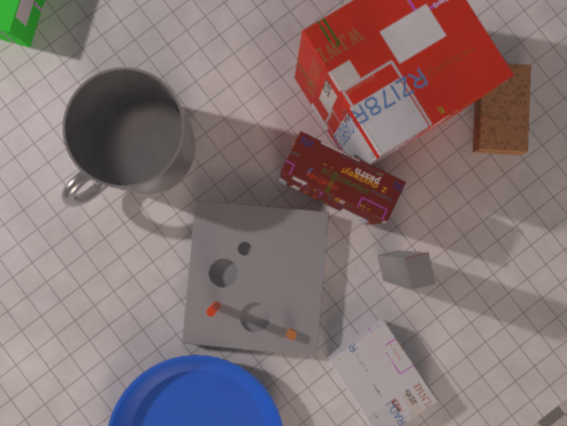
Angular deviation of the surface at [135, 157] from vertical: 90 deg
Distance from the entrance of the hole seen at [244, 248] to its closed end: 0.6 centimetres
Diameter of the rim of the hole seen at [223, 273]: 2.5 centimetres
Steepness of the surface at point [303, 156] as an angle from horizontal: 0 deg
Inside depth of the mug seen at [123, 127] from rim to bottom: 6.5 centimetres
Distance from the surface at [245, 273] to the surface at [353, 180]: 12.3 centimetres
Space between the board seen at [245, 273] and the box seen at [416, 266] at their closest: 4.7 centimetres
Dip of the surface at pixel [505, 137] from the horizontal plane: 0 deg
